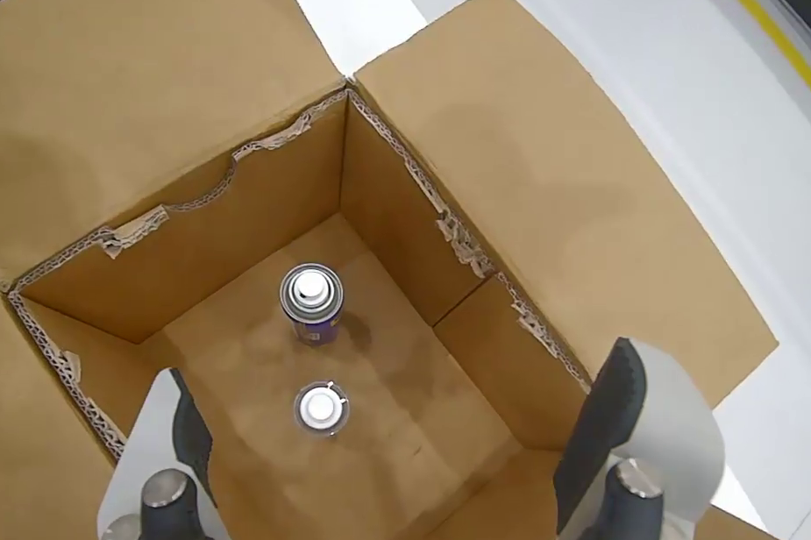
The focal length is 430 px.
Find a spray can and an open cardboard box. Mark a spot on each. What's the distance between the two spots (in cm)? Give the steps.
Spray can: at (313, 297), depth ≈ 28.7 cm
Open cardboard box: at (609, 216), depth ≈ 26.0 cm
Difference across the image ≈ 19.6 cm
Depth difference = 28.7 − 26.0 = 2.7 cm
Total distance = √(difference across the image² + depth difference²) = √(19.6² + 2.7²) = 19.8 cm
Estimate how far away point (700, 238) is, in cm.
26.3
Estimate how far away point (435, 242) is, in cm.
30.3
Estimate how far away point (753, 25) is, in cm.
147.9
